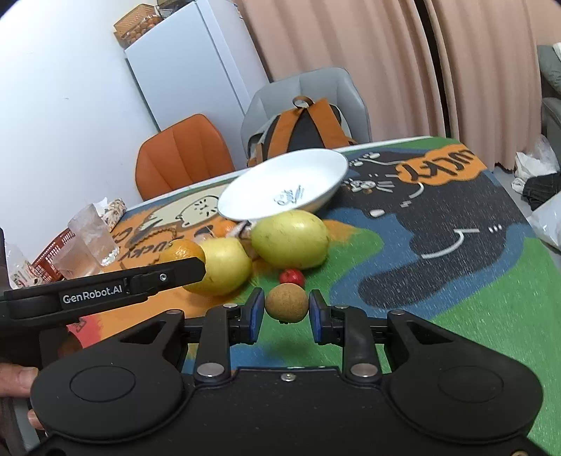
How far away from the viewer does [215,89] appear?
3.388 ft

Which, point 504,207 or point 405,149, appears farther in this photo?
point 405,149

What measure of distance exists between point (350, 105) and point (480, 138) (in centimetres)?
116.1

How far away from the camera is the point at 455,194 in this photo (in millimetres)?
283

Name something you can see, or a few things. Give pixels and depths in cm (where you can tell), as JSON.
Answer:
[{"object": "red basket", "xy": [53, 254]}, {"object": "small brown round fruit", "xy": [285, 302], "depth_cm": 13.3}, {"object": "small red fruit", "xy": [292, 276], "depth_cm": 24.5}, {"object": "colourful cartoon mat", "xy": [456, 246], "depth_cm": 22.2}, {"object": "glass", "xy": [93, 241]}]

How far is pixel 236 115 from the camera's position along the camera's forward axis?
1.10 meters

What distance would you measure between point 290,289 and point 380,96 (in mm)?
1508

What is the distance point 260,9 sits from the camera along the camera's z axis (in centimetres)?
109.4

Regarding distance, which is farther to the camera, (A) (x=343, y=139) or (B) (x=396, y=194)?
(A) (x=343, y=139)

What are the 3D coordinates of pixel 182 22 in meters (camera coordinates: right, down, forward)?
(-0.477, -0.940, 0.825)

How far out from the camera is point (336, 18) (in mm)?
1052

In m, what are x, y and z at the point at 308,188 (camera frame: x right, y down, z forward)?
(0.031, -0.066, 0.404)

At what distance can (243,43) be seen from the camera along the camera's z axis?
1.08 m

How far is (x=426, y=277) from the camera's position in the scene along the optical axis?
211 mm

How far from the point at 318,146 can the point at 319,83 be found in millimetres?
271

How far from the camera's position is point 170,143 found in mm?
1114

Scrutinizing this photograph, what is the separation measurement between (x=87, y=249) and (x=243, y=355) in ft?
1.38

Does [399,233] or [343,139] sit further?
[343,139]
